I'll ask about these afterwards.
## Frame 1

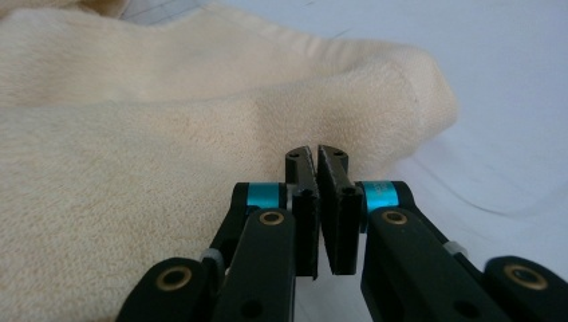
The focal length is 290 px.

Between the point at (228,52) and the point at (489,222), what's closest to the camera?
The point at (489,222).
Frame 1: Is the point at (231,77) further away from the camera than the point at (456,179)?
Yes.
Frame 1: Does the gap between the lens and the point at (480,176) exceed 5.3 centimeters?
Yes.
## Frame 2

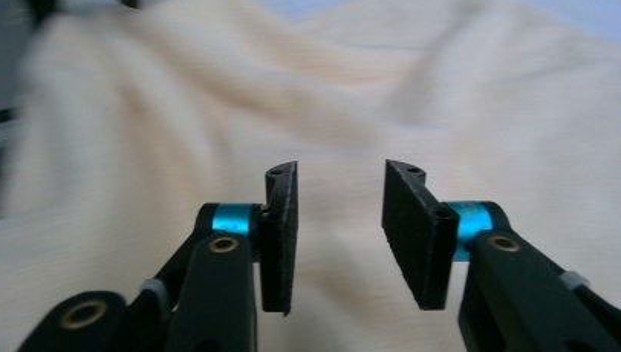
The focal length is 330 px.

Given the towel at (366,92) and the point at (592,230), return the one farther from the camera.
The towel at (366,92).
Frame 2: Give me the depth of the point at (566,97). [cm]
23.4 centimeters.
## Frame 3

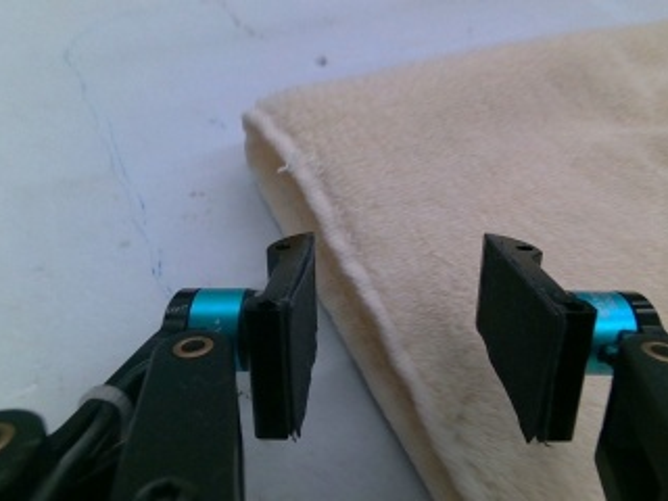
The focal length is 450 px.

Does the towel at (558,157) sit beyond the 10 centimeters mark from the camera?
Yes.
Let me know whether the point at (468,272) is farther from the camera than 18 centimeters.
No.
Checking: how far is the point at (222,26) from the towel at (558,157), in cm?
15.5 centimeters.
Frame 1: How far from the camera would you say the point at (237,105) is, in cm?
14.2 centimeters.
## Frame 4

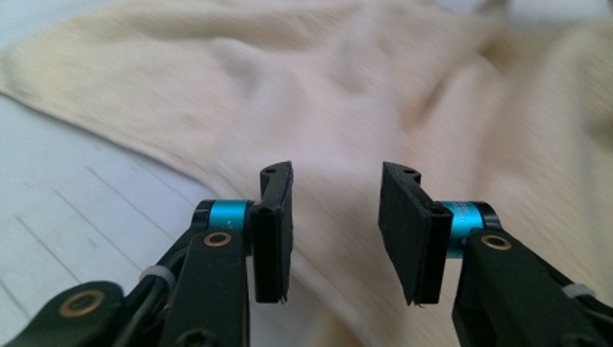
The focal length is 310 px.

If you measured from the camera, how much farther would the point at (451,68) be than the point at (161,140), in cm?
3.0 centimeters.
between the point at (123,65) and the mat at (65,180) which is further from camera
The point at (123,65).
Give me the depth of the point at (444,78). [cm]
22.5 centimeters.
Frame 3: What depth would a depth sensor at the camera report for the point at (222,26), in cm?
20.4 centimeters.
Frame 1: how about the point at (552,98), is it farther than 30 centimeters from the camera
No.
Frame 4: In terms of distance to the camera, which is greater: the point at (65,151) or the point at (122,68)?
The point at (122,68).
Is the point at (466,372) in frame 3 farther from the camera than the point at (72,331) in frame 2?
Yes.
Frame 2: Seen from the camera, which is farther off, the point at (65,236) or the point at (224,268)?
The point at (65,236).
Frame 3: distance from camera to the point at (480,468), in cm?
10.3 centimeters.
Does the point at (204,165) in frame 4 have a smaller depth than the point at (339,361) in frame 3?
No.
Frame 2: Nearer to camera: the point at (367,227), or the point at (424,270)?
The point at (424,270).
